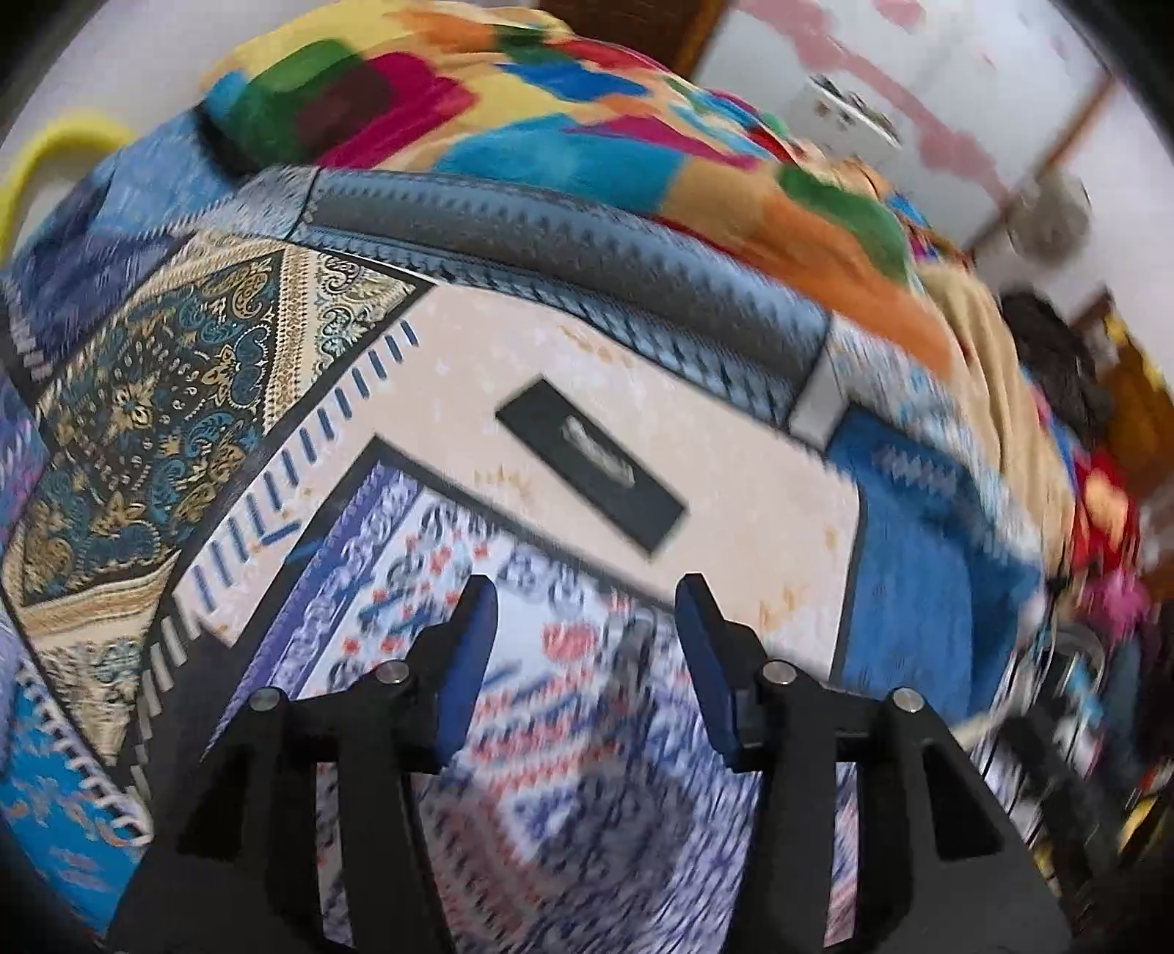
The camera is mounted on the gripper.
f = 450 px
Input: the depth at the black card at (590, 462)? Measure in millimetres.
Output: approx. 156 mm
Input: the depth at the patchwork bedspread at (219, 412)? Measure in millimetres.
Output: approx. 127 mm
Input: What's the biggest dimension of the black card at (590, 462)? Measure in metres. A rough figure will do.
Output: approx. 0.07 m
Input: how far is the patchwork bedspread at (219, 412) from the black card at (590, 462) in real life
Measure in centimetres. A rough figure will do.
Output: approx. 14 cm
